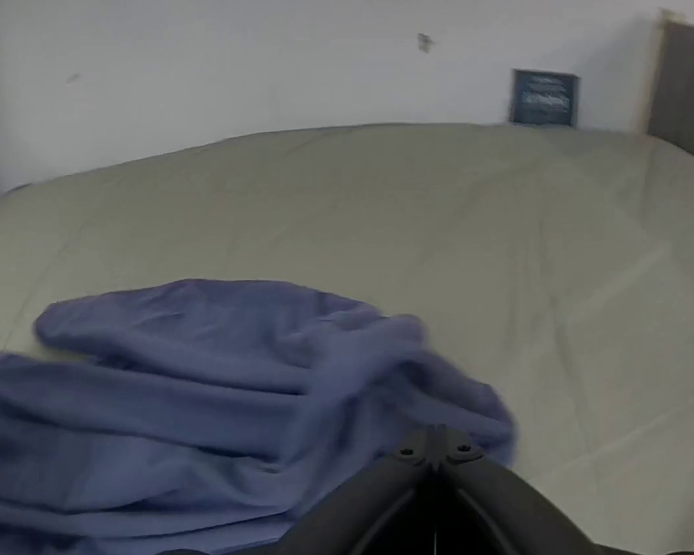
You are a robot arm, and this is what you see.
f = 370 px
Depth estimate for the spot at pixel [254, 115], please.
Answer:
About 34.3 inches.
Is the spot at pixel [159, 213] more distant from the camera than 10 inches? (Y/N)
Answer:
Y.
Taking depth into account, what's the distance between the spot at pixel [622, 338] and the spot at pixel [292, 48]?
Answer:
About 33.9 inches.
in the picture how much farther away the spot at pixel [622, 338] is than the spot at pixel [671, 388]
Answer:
About 1.8 inches.
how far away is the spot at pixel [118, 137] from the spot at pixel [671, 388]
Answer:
About 49.9 inches.
